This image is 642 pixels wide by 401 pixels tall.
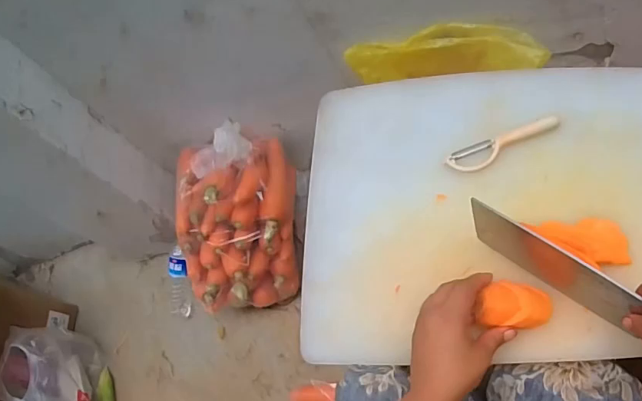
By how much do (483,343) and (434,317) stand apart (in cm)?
5.4

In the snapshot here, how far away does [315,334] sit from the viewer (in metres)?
0.53

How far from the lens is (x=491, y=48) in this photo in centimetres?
73.4

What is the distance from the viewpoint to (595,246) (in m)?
0.41

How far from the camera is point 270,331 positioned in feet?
3.37

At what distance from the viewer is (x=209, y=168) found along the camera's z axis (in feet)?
2.95

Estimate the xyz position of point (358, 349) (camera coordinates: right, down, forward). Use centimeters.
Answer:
(3.8, 16.3, 50.2)

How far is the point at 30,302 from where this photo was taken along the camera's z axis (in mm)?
1345

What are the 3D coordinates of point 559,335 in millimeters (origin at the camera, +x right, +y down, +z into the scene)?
(240, 136, 422)

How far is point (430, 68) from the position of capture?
795 millimetres

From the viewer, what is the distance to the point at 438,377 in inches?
14.69

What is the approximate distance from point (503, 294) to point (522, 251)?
56 millimetres

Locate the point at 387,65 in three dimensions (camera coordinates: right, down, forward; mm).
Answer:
(106, -242, 812)

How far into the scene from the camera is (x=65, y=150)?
797 millimetres
